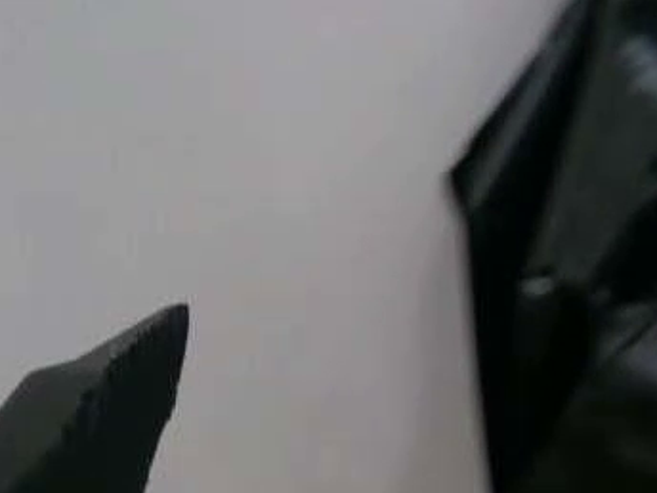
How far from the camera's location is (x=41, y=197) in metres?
0.456

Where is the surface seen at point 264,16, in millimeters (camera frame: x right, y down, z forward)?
(-43, -119, 451)

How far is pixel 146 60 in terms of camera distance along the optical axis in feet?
1.474

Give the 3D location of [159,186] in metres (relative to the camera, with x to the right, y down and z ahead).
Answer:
(-0.119, -0.031, 0.460)

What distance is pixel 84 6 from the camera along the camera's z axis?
1.453ft

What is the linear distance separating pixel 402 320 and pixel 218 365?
0.144 metres

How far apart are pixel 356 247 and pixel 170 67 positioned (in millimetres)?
162

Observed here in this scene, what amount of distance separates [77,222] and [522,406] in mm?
340

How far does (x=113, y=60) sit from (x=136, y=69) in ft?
0.051

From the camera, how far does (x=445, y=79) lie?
464 millimetres

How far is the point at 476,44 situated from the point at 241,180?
189 millimetres

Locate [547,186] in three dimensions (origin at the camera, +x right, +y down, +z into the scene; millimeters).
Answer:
(158, -32, 439)

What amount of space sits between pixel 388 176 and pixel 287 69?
0.093 meters

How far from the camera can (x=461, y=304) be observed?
1.590 feet

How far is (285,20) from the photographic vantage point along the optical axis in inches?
17.82

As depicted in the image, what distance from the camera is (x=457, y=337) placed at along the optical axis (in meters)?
0.487

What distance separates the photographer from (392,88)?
1.518 ft

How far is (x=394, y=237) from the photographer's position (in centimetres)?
47.5
